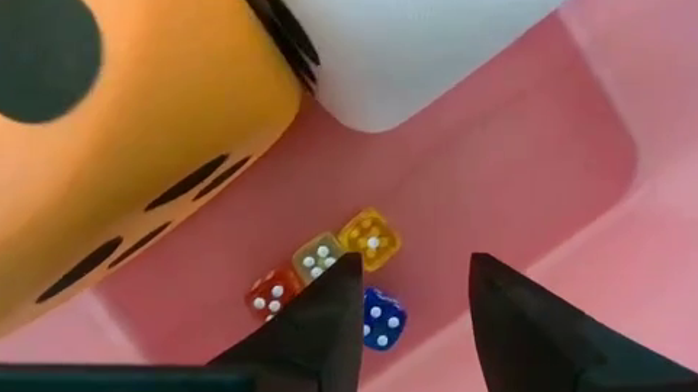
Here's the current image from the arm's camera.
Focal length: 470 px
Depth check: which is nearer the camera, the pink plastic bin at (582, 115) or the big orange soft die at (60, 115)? The big orange soft die.
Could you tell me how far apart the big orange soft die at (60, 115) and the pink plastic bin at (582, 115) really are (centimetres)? 14.5 centimeters.
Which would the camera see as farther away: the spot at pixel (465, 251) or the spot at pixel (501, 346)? The spot at pixel (465, 251).
